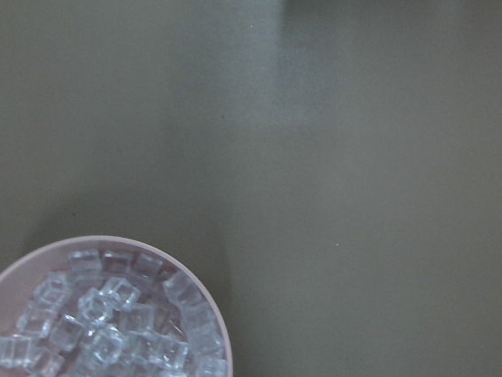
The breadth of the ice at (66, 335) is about 2.2 cm.
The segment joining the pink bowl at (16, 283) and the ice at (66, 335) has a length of 6.2 cm.
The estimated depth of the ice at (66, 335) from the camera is 33.3 cm.
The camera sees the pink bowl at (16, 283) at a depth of 30.5 cm.
